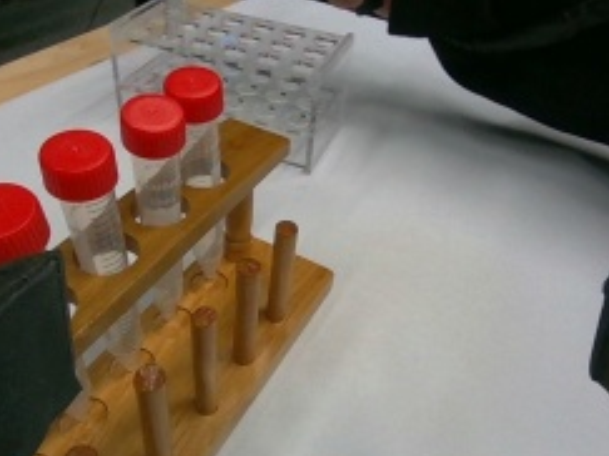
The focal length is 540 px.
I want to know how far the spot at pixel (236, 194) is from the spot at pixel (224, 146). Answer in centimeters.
About 3.1 cm
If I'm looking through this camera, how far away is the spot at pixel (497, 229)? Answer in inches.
About 14.2 in
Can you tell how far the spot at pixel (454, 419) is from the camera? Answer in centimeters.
About 24.8 cm
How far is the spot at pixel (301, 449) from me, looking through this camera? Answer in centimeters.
About 22.9 cm
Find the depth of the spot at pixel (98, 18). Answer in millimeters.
About 2093 mm
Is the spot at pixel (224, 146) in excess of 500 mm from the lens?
Nope
